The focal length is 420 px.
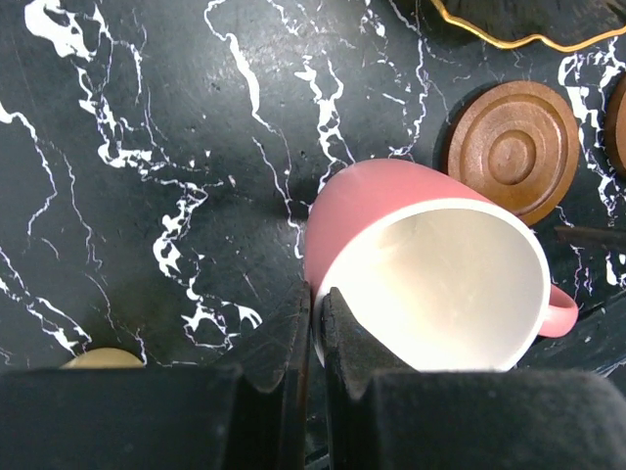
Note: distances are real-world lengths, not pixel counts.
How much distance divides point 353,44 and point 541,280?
0.203 m

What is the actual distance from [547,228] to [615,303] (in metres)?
0.116

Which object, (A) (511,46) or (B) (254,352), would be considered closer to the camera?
(B) (254,352)

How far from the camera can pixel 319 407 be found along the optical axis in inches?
13.50

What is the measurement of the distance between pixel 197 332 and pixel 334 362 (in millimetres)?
248

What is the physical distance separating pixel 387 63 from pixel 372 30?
0.023 meters

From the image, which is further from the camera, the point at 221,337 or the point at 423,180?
the point at 221,337

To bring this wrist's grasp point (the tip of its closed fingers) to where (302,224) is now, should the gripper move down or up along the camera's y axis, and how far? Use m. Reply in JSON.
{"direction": "up", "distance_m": 0.026}

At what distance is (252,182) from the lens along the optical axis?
0.944ft

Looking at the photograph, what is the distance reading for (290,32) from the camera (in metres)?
0.269

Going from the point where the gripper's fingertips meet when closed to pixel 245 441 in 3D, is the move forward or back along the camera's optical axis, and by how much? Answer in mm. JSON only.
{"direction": "back", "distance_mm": 107}

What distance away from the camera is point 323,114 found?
0.935 ft

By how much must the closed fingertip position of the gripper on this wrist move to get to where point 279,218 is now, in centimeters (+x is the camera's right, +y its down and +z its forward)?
(-2.5, -3.0, 14.8)

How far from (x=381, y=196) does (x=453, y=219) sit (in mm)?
59

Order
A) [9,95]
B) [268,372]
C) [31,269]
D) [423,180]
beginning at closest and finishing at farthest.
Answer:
1. [268,372]
2. [423,180]
3. [9,95]
4. [31,269]

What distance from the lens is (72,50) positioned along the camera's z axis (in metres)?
0.249

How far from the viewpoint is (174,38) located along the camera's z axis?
0.257 meters

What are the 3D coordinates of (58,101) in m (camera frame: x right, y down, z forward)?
(-0.152, -0.080, 0.254)

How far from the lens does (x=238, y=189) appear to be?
287 millimetres

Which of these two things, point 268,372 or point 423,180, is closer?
point 268,372

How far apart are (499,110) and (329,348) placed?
0.890ft

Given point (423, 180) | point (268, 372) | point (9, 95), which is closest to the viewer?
point (268, 372)

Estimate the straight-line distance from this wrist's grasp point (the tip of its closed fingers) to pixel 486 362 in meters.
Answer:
0.069

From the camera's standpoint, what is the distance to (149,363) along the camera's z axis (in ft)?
1.004

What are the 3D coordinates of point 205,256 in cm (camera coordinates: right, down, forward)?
(-7.4, 1.5, 29.4)

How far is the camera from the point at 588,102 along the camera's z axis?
0.319 meters

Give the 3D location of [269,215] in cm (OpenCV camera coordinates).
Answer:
(-3.0, -1.3, 29.5)
